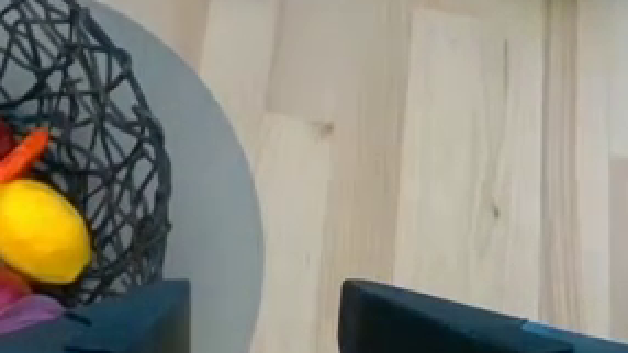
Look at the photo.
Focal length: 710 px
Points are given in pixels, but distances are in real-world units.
If I drew a straight line from the spot at pixel (396, 275) to the spot at pixel (378, 257), how long would it be?
1.5 cm
the depth at the spot at pixel (378, 257)?
45.6 cm
Give the 3D distance separating the spot at pixel (198, 58) and the spot at pixel (49, 172).
12.6 cm
What's the camera's distance to the spot at pixel (299, 147)?
46.7 cm
Are the camera and the spot at pixel (45, 84) less than 67 cm apart? Return a boolean.
True
Now find how far the spot at pixel (299, 147) is from the spot at pixel (227, 294).
10.7 cm
Estimate the distance from the camera to the spot at pixel (227, 294).
43.0 cm
What's the distance from my viewpoint to the spot at pixel (198, 58)?
47.3 cm
